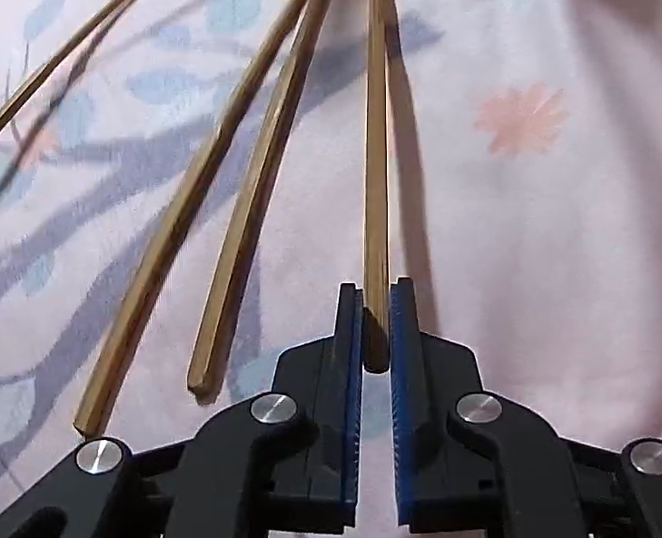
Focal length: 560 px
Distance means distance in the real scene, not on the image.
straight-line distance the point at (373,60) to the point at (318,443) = 159mm.
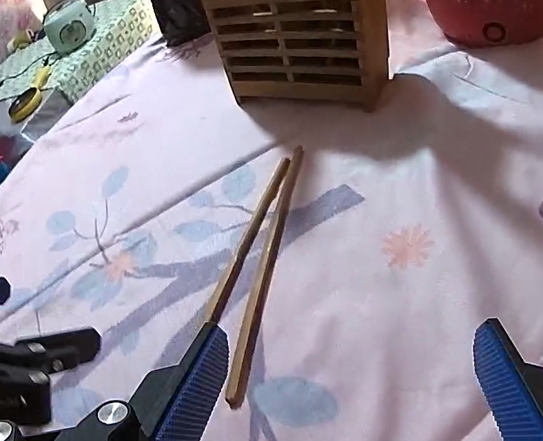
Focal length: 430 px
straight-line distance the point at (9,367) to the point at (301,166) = 243mm.
